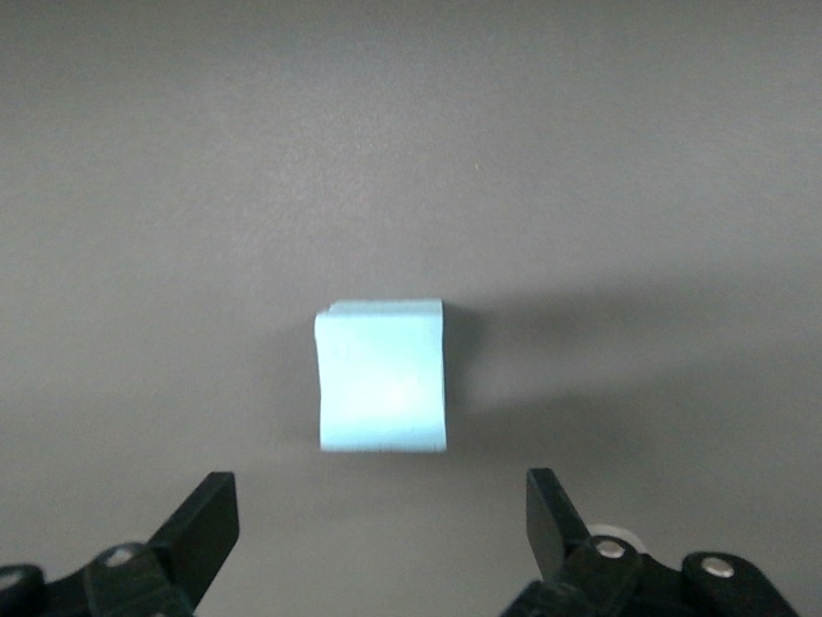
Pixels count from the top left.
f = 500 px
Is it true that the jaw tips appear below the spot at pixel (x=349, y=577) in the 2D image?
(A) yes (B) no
(B)
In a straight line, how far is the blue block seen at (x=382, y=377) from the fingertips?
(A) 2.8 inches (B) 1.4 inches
(A)
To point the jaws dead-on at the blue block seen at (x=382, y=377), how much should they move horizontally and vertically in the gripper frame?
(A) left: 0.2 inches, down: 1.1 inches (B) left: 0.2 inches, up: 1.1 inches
(B)
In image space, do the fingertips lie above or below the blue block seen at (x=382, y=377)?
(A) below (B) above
(A)
